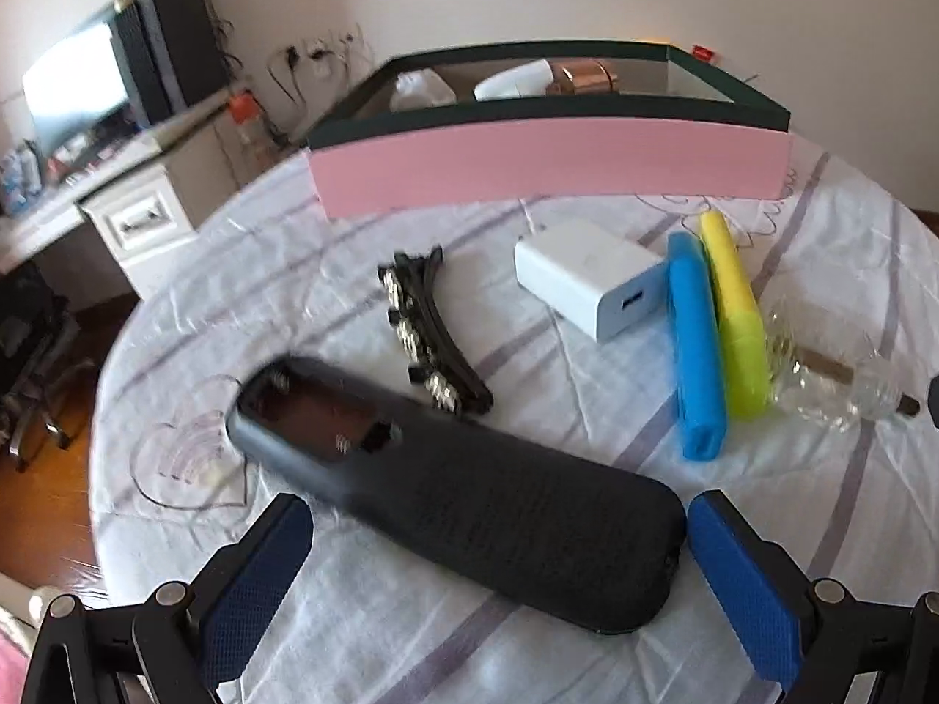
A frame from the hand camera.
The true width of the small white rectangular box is 2.1 inches.
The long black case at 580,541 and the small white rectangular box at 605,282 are 3.5 inches apart.
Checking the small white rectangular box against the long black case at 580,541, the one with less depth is the long black case.
